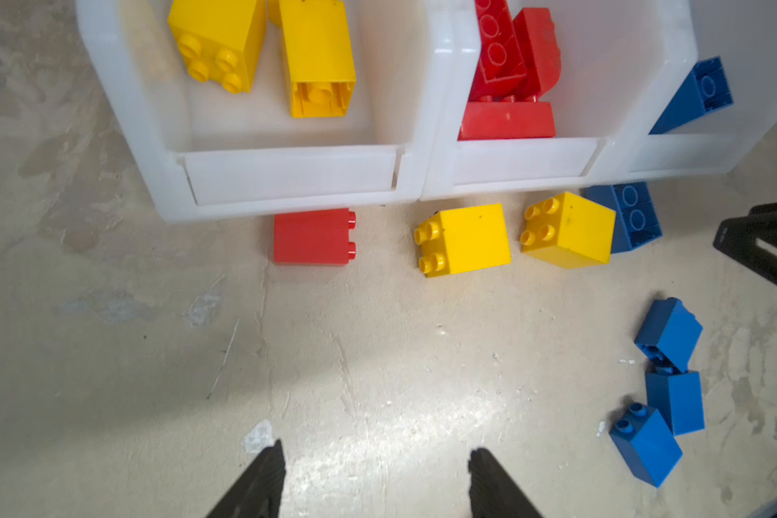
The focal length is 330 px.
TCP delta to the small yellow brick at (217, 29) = Left 7.2 centimeters / up 11.7 centimeters / forward 11.4 centimeters
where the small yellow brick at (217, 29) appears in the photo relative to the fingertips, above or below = Above
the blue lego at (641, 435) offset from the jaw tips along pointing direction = 8.6 centimeters
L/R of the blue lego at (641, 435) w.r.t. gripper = Right
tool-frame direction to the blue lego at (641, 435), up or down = Down
